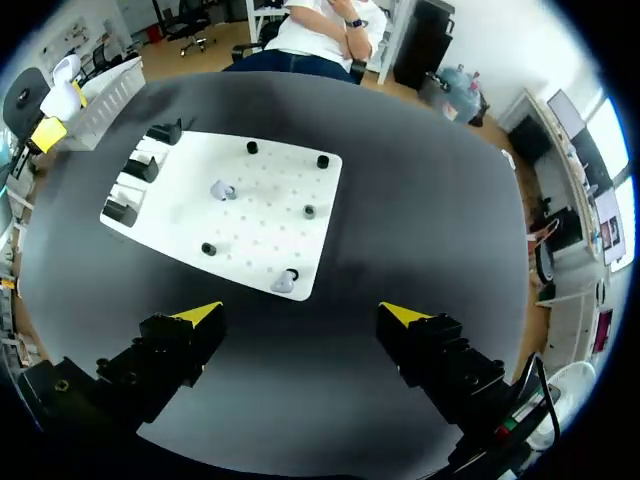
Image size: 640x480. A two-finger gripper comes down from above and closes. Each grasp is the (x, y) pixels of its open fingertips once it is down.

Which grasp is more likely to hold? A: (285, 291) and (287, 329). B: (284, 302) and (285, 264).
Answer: B

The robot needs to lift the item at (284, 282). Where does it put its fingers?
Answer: [[283, 255], [286, 312]]

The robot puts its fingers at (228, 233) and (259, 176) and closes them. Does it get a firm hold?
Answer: No

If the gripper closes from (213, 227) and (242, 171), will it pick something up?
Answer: Yes

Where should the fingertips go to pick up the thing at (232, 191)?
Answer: [[202, 194], [253, 203]]

